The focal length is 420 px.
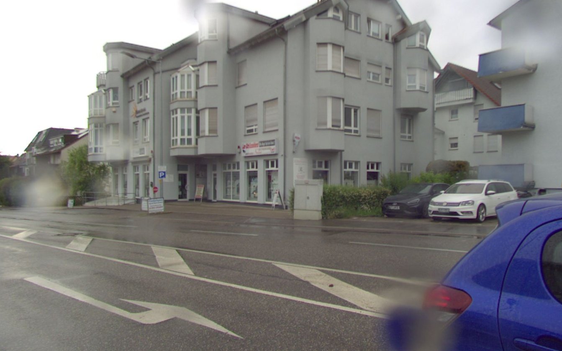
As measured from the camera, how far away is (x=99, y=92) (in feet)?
114

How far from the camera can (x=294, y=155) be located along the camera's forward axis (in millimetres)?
22260

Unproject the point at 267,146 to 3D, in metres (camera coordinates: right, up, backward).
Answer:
(-0.73, 1.54, -23.08)

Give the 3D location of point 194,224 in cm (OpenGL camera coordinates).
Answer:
(-352, -193, -1706)

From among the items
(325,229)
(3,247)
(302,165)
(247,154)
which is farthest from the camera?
(247,154)

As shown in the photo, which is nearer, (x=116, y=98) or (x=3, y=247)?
(x=3, y=247)

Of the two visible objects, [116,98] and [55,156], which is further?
[55,156]

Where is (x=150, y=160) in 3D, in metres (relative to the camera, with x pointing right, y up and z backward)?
(-9.12, 1.04, -29.15)

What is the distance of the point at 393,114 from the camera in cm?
2743

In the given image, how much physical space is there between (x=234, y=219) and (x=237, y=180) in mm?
11949

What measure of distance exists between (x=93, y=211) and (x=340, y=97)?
18189 millimetres

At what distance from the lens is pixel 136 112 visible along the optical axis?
31.6m

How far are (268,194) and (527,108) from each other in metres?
13.6

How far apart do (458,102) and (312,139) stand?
74.3 ft

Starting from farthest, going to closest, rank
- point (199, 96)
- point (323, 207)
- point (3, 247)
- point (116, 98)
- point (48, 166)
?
1. point (48, 166)
2. point (116, 98)
3. point (199, 96)
4. point (323, 207)
5. point (3, 247)

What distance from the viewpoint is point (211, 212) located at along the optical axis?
22.5 metres

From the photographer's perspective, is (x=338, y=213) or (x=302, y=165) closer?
(x=338, y=213)

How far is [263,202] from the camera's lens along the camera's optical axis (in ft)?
78.0

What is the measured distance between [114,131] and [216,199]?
12470 mm

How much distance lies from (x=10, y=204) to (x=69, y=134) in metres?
37.0

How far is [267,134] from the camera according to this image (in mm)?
23399

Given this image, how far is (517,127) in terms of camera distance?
62.2 feet

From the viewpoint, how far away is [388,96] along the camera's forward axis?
1068 inches
